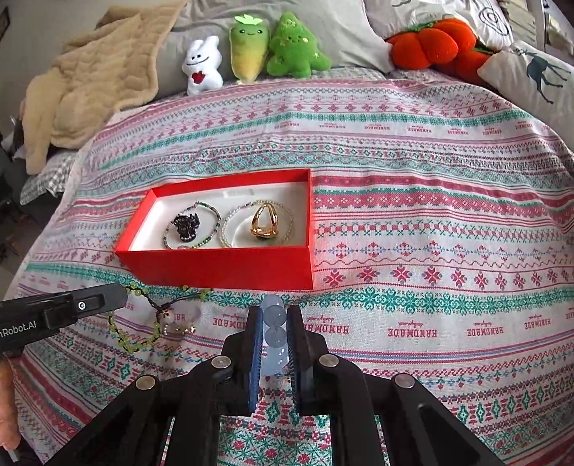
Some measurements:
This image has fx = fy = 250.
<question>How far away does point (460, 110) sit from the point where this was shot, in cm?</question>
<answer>32.2 cm</answer>
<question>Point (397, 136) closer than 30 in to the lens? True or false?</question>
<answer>true</answer>
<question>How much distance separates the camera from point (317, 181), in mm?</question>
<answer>284 mm</answer>
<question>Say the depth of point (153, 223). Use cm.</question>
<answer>24.0 cm</answer>
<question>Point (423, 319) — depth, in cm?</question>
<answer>16.4 cm</answer>
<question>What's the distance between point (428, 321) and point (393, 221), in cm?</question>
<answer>10.8 cm</answer>
